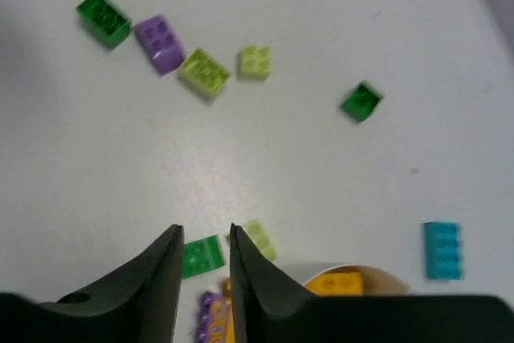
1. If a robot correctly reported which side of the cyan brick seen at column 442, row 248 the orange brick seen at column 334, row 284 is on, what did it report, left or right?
Left.
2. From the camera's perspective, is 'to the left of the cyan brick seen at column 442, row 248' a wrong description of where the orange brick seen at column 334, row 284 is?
No.
